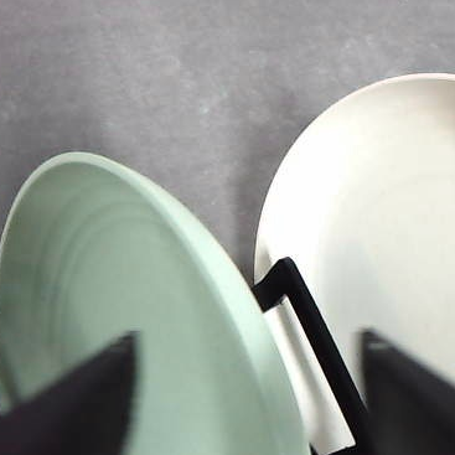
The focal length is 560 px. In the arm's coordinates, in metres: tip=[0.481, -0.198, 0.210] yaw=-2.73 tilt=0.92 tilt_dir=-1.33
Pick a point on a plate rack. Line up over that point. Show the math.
Plate rack: pixel (330, 356)
Spot straight below the gripper: (236, 367)
Gap right in the picture ≈ 0.067 m
Gap up in the picture ≈ 0.044 m
Picture right, in the arm's axes = (cos(yaw), sin(yaw)) = (cos(-2.73), sin(-2.73)) = (-0.916, -0.400)
Picture up, in the arm's axes = (-sin(yaw), cos(yaw)) = (0.400, -0.916)
Move = gap right × picture right + gap up × picture up = 0.067 × (-0.916, -0.400) + 0.044 × (0.400, -0.916) = (-0.044, -0.067) m
Target = tip + move = (0.481, -0.198) + (-0.044, -0.067) = (0.437, -0.265) m
Distance to move = √((-0.044)² + (-0.067)²) = 0.080 m
Lined up before moving (within 0.02 m)? 0.080 ≥ 0.02, so no
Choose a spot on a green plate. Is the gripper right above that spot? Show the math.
Green plate: pixel (154, 360)
Spot straight below the gripper: (236, 367)
Gap right in the picture ≈ -0.018 m
Gap up in the picture ≈ 0.019 m
Picture right, in the arm's axes = (cos(yaw), sin(yaw)) = (cos(-2.73), sin(-2.73)) = (-0.916, -0.400)
Picture up, in the arm's axes = (-sin(yaw), cos(yaw)) = (0.400, -0.916)
Move = gap right × picture right + gap up × picture up = -0.018 × (-0.916, -0.400) + 0.019 × (0.400, -0.916) = (0.024, -0.010) m
Target = tip + move = (0.481, -0.198) + (0.024, -0.010) = (0.505, -0.208) m
Distance to move = √(0.024² + (-0.010)²) = 0.026 m
Lined up (within 0.02 m)? 0.026 ≥ 0.02, so no
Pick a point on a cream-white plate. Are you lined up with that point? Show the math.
Cream-white plate: pixel (450, 296)
Spot straight below the gripper: (236, 367)
Gap right in the picture ≈ 0.109 m
Gap up in the picture ≈ 0.060 m
Picture right, in the arm's axes = (cos(yaw), sin(yaw)) = (cos(-2.73), sin(-2.73)) = (-0.916, -0.400)
Picture up, in the arm's axes = (-sin(yaw), cos(yaw)) = (0.400, -0.916)
Move = gap right × picture right + gap up × picture up = 0.109 × (-0.916, -0.400) + 0.060 × (0.400, -0.916) = (-0.076, -0.099) m
Target = tip + move = (0.481, -0.198) + (-0.076, -0.099) = (0.405, -0.297) m
Distance to move = √((-0.076)² + (-0.099)²) = 0.125 m
Lined up (within 0.02 m)? 0.125 ≥ 0.02, so no
